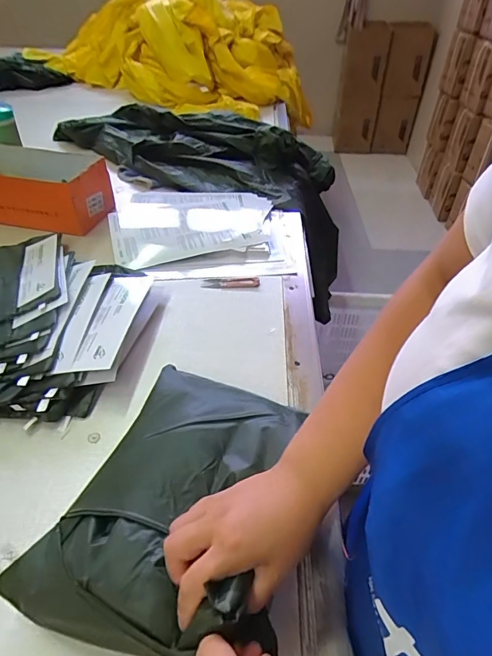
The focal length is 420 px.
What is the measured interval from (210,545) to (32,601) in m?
0.169

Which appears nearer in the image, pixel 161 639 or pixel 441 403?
pixel 441 403

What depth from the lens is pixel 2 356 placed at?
570mm

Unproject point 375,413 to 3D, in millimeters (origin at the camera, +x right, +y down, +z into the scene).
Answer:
(104, 69, 336)

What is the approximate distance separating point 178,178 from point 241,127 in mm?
337

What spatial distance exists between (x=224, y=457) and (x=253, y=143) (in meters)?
1.052

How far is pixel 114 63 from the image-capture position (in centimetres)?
173.0

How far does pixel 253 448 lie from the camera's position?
1.376 feet

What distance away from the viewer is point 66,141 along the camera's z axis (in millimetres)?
1228

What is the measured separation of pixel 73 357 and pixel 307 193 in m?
0.832

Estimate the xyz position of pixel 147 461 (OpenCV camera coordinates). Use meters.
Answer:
(-0.095, 0.129, 0.402)

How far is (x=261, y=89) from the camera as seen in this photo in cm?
194.1

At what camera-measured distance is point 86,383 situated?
21.36 inches

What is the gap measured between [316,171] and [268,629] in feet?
4.003

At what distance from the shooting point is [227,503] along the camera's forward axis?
1.086 ft

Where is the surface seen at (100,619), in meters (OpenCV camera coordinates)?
(-0.107, 0.214, 0.306)

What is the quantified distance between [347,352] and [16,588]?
140.0cm

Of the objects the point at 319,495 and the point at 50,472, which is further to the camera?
the point at 50,472

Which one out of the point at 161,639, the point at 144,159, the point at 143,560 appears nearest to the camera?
the point at 161,639

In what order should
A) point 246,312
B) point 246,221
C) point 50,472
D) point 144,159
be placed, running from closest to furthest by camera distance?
point 50,472
point 246,312
point 144,159
point 246,221

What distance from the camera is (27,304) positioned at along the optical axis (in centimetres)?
63.9

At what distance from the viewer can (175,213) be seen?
1.146 m

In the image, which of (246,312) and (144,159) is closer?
(246,312)
